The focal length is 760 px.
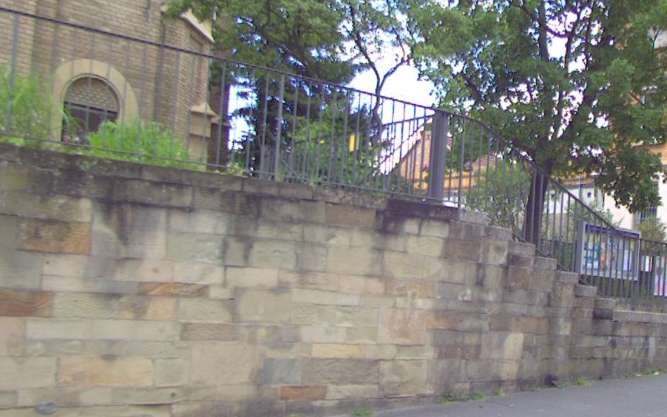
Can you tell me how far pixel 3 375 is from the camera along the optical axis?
5846 mm

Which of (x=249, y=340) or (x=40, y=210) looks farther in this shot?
(x=249, y=340)

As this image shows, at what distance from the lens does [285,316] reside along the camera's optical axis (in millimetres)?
6761

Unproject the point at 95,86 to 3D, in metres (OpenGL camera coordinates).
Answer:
(-4.20, 2.08, -14.73)

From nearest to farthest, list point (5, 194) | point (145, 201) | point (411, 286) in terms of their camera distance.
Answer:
1. point (5, 194)
2. point (145, 201)
3. point (411, 286)

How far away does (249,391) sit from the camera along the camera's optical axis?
6.56 meters

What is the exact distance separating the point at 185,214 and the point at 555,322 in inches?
174

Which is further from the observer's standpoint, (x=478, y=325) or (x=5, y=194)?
(x=478, y=325)

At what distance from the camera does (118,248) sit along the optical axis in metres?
6.21

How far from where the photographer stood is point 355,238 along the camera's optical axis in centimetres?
707

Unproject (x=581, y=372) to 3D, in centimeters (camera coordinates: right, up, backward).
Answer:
(297, -188, -871)

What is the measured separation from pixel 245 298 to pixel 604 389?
422 cm

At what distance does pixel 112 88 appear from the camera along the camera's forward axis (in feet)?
48.5

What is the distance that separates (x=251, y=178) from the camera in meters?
6.69

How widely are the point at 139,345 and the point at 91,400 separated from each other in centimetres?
52

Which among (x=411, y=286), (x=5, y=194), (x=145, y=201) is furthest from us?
(x=411, y=286)

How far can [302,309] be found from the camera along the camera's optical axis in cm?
683

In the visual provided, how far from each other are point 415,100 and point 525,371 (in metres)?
3.10

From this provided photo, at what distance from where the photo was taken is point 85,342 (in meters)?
6.07

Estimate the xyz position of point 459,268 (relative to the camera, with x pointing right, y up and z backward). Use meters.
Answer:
(1.30, -0.58, -7.70)

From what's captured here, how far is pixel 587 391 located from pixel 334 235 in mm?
3418

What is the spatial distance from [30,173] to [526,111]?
445 inches
